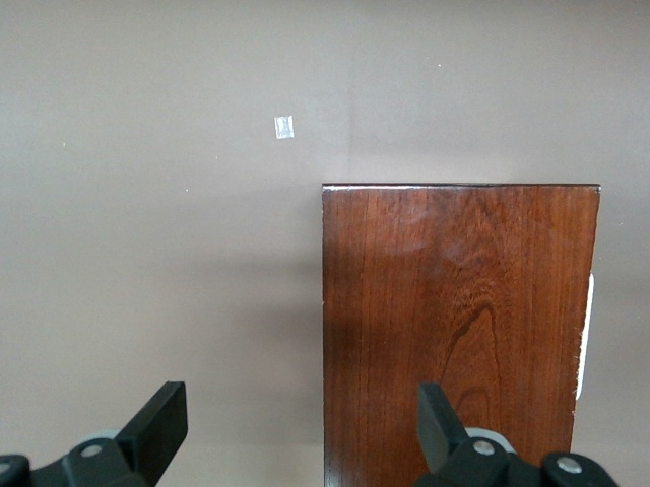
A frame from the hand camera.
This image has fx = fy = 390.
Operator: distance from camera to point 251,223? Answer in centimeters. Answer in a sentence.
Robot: Point 251,223 appears at a camera distance of 57.4 cm.
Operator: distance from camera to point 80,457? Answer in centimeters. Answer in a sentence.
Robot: Point 80,457 appears at a camera distance of 10.2 cm.
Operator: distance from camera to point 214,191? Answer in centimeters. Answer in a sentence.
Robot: Point 214,191 appears at a camera distance of 56.6 cm.
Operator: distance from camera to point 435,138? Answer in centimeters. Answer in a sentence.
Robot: Point 435,138 appears at a camera distance of 55.3 cm.
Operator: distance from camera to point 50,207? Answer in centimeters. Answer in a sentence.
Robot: Point 50,207 appears at a camera distance of 56.9 cm.
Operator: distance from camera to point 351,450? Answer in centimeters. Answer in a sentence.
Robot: Point 351,450 appears at a camera distance of 40.3 cm.
